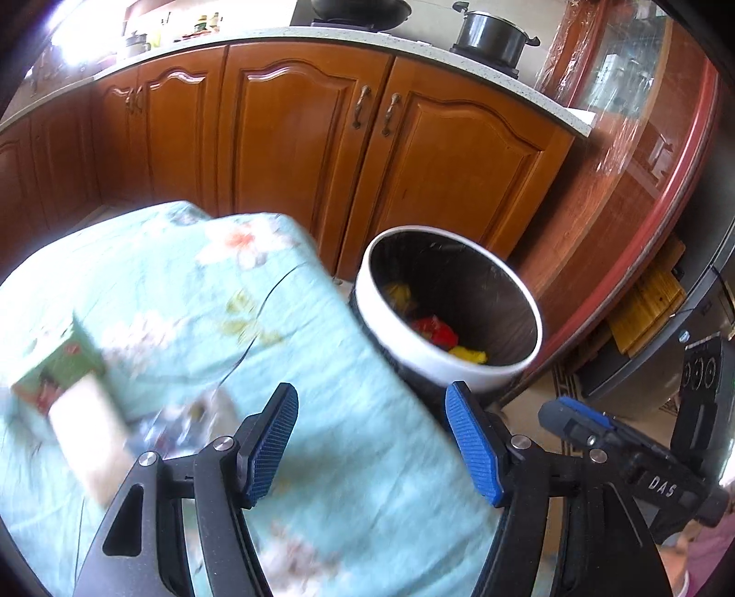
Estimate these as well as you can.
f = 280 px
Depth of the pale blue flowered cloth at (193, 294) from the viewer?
Approximately 0.197 meters
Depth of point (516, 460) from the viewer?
Approximately 0.068 meters
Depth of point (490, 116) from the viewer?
Approximately 0.466 meters
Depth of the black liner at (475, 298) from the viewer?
Approximately 0.349 meters
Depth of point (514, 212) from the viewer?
Approximately 0.607 meters
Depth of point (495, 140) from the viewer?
Approximately 0.501 meters
